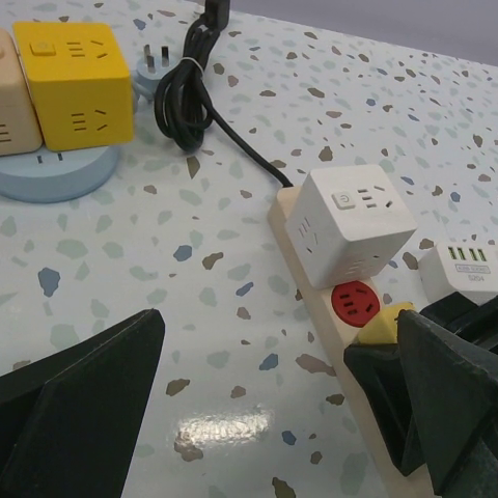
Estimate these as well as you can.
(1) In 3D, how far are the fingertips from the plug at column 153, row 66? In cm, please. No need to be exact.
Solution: 32 cm
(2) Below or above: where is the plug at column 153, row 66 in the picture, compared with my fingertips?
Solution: above
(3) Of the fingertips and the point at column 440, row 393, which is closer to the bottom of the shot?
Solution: the point at column 440, row 393
